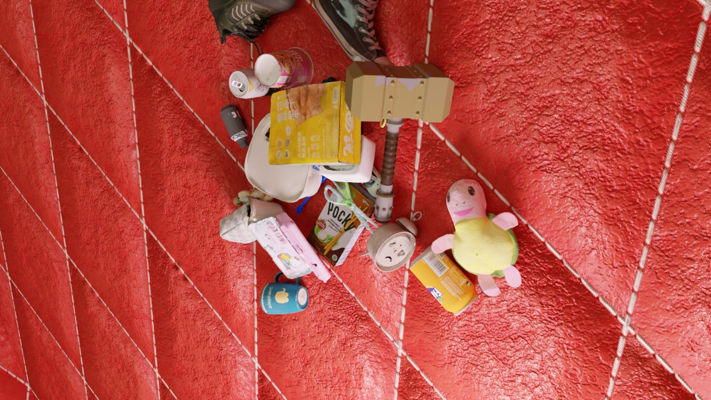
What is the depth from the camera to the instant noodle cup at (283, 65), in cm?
112.5
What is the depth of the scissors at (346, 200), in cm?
111.6
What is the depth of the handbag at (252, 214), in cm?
129.1
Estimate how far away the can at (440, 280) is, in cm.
107.5
